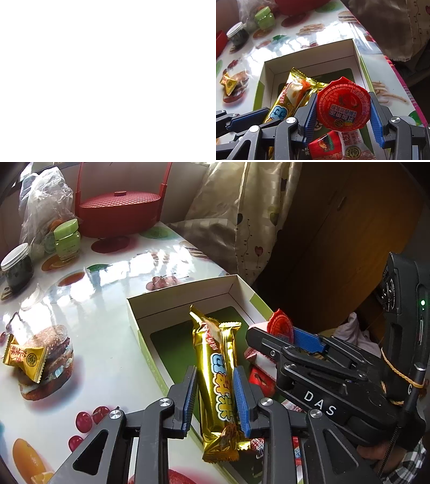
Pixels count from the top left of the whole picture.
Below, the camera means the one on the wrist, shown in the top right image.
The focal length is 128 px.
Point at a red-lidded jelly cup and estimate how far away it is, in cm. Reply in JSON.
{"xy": [343, 104], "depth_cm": 10.0}
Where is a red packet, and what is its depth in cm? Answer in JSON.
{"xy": [326, 147], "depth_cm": 10.8}
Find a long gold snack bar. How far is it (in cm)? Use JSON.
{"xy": [288, 97], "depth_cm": 12.3}
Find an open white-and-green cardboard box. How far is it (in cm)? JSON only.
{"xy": [309, 58], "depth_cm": 19.1}
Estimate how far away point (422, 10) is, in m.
0.399
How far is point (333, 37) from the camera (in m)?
0.250
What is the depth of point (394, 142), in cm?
6.2
